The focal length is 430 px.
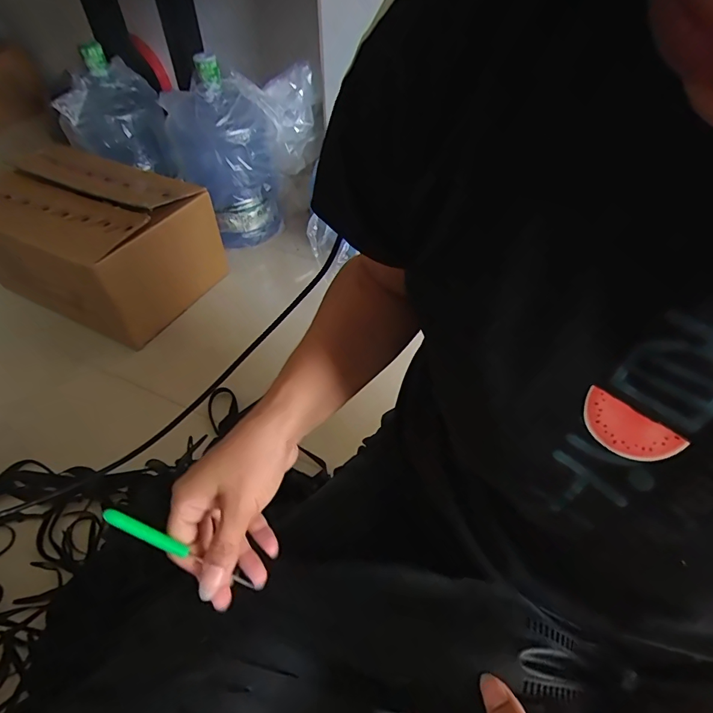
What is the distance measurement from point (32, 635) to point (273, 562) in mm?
631

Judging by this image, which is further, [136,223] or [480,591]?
[136,223]

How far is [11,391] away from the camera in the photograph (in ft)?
3.467

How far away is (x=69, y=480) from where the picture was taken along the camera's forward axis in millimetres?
860

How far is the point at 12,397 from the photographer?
1.067 m

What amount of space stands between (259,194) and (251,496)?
121.2 centimetres

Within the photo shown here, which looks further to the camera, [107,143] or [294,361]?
[107,143]

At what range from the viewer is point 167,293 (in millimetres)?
1218

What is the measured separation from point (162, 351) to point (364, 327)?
865 millimetres

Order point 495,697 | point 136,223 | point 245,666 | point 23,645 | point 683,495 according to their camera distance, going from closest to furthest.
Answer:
1. point 683,495
2. point 495,697
3. point 245,666
4. point 23,645
5. point 136,223

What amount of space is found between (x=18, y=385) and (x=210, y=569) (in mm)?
1058

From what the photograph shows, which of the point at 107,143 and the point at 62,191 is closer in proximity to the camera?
the point at 62,191

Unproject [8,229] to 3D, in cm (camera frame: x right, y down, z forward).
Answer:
(-72.3, -26.4, 90.1)

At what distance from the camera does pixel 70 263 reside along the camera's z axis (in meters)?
0.908

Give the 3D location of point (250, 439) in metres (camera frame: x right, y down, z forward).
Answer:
(-0.076, 0.059, 0.310)

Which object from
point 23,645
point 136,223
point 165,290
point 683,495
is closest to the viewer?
point 683,495

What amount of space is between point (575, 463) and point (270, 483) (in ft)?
0.654

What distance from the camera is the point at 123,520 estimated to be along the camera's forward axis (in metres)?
0.301

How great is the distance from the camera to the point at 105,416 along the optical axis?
3.639 feet

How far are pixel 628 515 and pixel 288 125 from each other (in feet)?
5.224

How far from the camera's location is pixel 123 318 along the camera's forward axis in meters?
1.128

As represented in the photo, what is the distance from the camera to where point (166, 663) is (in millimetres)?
306

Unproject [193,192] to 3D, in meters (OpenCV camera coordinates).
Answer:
(-0.419, -0.424, 1.119)
